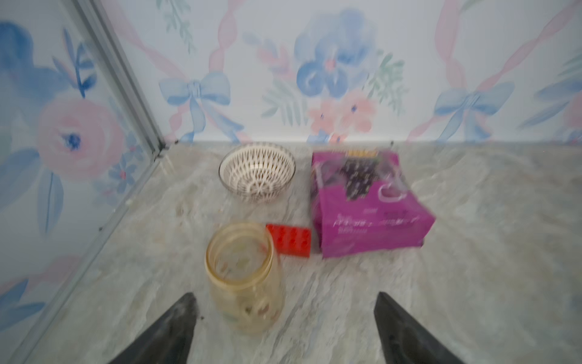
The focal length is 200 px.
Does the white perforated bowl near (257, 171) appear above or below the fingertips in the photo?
The white perforated bowl near (257, 171) appears above the fingertips in the photo.
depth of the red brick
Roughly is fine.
The camera is separated from the red brick by 0.26 m.
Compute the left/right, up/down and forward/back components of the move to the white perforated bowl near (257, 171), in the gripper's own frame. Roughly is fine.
The TCP reaches the white perforated bowl near (257, 171) after a tool-frame translation of 0.05 m to the left, 0.05 m down and 0.25 m forward.
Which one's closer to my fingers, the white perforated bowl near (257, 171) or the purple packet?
The fingertips lie closer to one of the white perforated bowl and the purple packet: the purple packet.
